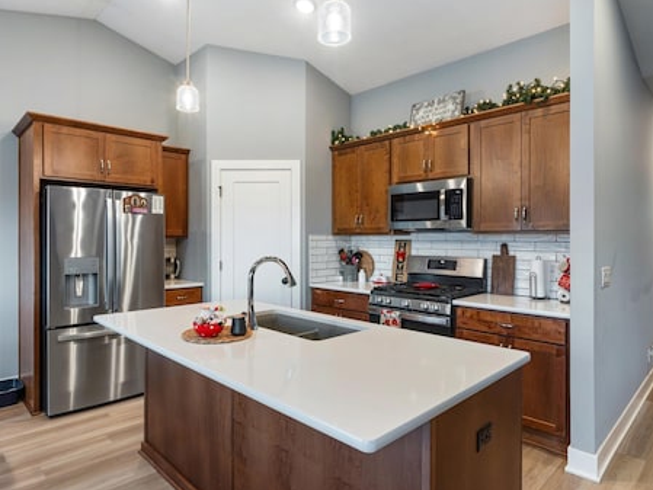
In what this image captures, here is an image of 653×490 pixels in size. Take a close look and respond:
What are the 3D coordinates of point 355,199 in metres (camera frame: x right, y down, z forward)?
(0.29, -0.45, 4.36)

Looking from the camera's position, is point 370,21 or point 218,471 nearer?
point 218,471

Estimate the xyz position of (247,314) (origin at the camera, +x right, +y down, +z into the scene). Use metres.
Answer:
(-0.40, 0.36, 2.21)

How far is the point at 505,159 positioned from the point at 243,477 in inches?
107

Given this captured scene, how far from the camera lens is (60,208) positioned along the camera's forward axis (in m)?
3.17

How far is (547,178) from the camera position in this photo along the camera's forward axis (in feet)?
10.1

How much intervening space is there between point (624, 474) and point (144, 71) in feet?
16.4

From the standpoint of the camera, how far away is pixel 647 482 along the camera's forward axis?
93.7 inches

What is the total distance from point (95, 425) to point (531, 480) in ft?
9.36

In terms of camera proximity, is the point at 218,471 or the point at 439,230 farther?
the point at 439,230

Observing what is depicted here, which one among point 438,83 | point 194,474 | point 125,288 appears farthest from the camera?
point 438,83

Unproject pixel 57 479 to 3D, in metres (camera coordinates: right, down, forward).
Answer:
(-1.49, 1.30, 2.37)

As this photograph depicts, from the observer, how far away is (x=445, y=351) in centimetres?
169

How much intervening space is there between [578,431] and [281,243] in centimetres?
280

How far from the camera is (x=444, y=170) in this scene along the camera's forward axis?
364cm

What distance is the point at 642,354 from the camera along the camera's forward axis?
3.54 metres

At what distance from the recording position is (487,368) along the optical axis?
147 cm

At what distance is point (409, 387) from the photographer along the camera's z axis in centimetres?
128

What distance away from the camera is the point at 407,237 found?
428cm

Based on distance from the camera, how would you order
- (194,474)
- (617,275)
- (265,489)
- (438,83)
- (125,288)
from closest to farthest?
1. (265,489)
2. (194,474)
3. (617,275)
4. (125,288)
5. (438,83)

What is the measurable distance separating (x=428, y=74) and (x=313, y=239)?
1.90 meters

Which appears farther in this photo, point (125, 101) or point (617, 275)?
point (125, 101)

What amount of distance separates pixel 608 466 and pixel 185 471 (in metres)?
2.37
